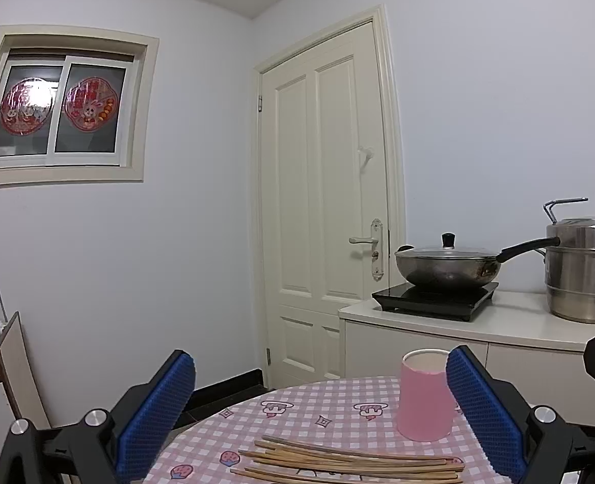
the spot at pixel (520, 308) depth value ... 0.676 m
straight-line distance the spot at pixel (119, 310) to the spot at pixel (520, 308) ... 1.606 m
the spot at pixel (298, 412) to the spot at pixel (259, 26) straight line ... 2.239 m
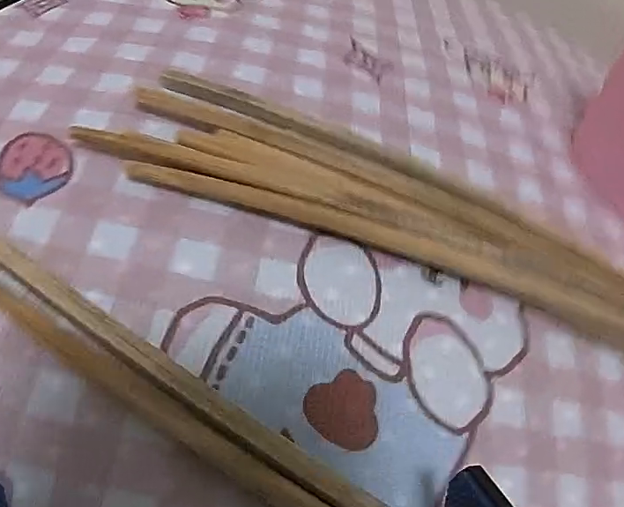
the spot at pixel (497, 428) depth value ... 0.141 m
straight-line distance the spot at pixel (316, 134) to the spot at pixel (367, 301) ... 0.068 m
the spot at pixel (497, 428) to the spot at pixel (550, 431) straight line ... 0.020 m
